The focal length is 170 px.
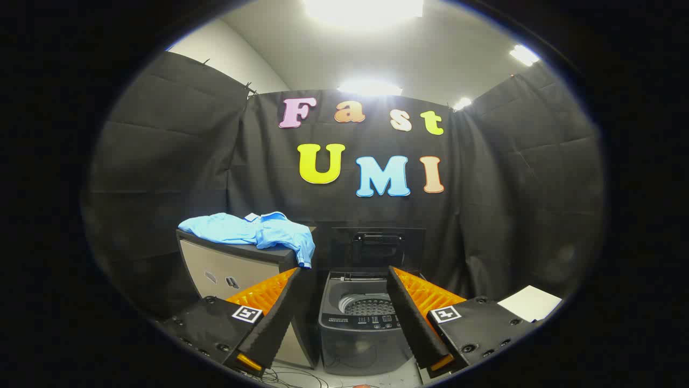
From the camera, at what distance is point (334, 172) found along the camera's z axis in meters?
1.133

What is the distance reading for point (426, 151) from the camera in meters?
1.106

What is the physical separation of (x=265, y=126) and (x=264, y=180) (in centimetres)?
45.1

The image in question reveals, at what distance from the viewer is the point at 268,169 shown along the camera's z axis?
41.83 inches

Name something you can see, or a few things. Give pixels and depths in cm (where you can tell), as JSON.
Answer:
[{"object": "cabinet", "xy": [226, 269], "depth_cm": 29.9}, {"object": "washer", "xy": [359, 323], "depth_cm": 34.5}, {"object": "shirt", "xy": [253, 230]}]

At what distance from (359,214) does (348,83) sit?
2.102 m

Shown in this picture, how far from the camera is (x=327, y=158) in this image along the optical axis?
113.5 centimetres

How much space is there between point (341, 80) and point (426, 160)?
1828 millimetres

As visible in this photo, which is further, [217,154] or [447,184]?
[447,184]

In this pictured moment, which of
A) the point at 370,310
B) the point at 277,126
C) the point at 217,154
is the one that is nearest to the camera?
the point at 370,310

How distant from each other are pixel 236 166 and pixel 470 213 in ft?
5.275

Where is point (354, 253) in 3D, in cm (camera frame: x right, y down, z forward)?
(1.8, 23.2, 60.2)

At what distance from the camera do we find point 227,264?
11.75 inches

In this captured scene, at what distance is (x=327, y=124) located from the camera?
3.739 feet

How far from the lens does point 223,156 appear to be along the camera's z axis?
0.915 metres

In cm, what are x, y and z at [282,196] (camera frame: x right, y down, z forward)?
(-44.4, -0.2, 109.2)

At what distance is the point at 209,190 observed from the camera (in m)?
0.824

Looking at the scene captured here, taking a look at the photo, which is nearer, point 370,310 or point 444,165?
point 370,310
